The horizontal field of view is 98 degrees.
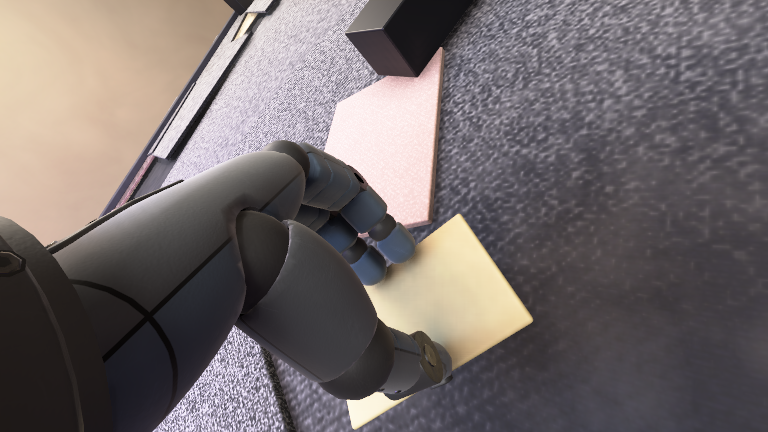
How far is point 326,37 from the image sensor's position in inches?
23.13

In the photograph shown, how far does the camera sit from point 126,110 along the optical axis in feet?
5.722

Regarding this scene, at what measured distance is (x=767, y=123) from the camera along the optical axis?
0.154 m

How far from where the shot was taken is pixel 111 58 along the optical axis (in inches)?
66.69

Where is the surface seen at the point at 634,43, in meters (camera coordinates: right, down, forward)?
(0.161, -0.111, 0.215)

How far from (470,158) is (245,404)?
10.45 inches

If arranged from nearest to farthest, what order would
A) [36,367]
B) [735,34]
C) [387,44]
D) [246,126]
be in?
[36,367]
[735,34]
[387,44]
[246,126]

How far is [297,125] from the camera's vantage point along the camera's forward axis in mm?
488

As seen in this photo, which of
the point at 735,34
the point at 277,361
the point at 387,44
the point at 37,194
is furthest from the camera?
the point at 37,194

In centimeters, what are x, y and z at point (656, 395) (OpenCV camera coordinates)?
(11.1, 7.3, 13.6)

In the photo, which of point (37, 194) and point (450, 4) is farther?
point (37, 194)

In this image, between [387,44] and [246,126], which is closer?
[387,44]

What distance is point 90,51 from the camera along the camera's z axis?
1.635 m

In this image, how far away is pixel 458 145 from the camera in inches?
10.60

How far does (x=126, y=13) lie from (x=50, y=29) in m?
0.342

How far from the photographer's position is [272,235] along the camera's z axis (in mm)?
71

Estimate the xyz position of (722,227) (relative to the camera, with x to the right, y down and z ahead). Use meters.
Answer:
(0.150, 0.005, 0.147)

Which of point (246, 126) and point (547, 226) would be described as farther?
point (246, 126)

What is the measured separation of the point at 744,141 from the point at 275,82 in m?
0.664

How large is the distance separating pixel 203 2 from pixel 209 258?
256.1cm

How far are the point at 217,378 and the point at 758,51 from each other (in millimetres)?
439

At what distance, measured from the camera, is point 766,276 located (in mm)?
132

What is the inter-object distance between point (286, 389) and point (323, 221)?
0.183m
